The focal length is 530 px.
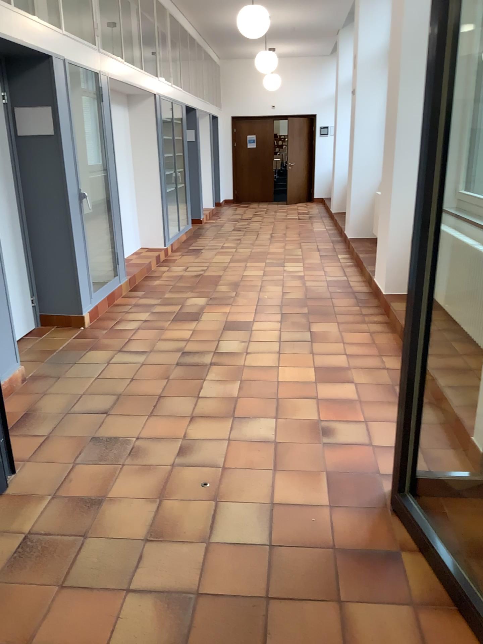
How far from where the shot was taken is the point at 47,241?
4.49 metres

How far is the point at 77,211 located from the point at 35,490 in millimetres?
2684

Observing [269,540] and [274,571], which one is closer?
[274,571]

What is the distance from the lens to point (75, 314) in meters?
4.70

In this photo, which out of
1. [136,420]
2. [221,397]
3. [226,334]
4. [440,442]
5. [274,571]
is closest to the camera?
[274,571]

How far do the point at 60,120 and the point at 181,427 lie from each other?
2.69m

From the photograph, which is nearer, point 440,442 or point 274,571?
point 274,571

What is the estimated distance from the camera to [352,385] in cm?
347

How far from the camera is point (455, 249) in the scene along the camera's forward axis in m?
4.14

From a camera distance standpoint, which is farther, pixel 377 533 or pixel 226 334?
pixel 226 334

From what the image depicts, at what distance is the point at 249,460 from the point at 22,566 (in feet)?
3.62

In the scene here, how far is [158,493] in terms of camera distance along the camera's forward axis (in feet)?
7.93

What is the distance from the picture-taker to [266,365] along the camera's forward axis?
12.5 ft

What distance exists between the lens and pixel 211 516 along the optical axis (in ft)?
7.42

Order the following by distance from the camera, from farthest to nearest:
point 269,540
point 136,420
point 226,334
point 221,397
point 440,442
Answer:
point 226,334 → point 221,397 → point 136,420 → point 440,442 → point 269,540

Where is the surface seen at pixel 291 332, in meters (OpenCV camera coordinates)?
(0.43, 0.14, 4.44)

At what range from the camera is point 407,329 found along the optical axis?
2.06m

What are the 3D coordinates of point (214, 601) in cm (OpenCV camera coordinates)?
(-9, 98, 183)

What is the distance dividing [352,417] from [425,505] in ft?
2.61

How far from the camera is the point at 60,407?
3221mm

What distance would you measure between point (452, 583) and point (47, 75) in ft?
13.8

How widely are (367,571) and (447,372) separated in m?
1.81

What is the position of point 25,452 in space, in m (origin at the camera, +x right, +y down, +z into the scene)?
(-1.10, 0.71, 2.73)
